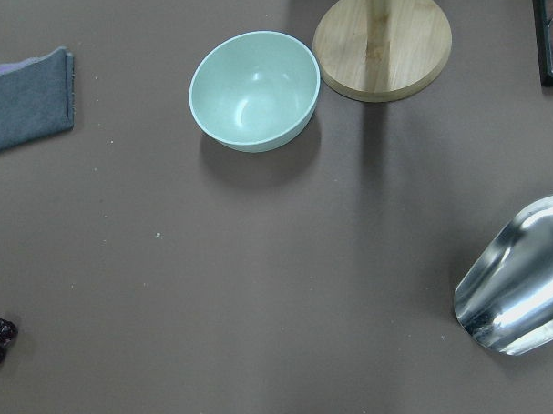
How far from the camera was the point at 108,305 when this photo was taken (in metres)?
0.43

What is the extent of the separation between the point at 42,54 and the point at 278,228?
16.70 inches

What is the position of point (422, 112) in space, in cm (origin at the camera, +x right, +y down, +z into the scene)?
(15.0, -9.8, 43.3)

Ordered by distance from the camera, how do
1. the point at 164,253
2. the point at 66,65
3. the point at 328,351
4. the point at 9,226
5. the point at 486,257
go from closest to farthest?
the point at 486,257, the point at 328,351, the point at 164,253, the point at 9,226, the point at 66,65

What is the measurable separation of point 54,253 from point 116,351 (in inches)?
5.40

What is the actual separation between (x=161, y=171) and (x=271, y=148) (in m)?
0.14

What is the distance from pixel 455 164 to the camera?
0.41 m

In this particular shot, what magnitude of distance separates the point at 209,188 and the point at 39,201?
8.27 inches

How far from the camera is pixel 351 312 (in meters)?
0.38

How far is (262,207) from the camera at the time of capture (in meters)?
0.44

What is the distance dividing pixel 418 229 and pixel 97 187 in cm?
35.4

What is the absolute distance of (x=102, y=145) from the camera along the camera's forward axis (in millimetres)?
505

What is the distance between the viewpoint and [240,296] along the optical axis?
0.41 meters

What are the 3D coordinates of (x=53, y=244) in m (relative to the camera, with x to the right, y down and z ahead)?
(-0.249, 0.042, 0.473)

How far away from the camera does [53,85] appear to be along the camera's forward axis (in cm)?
54.0

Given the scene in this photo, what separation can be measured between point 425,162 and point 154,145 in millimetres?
299

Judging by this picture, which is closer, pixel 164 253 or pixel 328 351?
pixel 328 351

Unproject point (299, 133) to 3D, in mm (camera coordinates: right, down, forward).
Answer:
(23, -74, 423)

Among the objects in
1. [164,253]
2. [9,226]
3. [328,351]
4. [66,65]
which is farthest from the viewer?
[66,65]

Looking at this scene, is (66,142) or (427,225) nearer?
(427,225)

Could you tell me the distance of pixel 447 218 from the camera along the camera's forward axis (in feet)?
1.29

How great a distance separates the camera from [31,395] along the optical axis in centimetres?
42.0

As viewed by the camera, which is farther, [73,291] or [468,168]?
[73,291]
